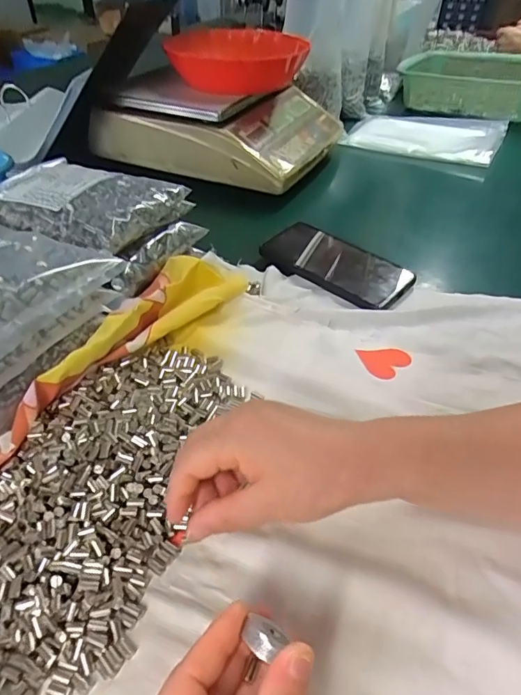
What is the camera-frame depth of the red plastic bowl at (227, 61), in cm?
71.8
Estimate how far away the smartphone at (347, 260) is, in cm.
52.2
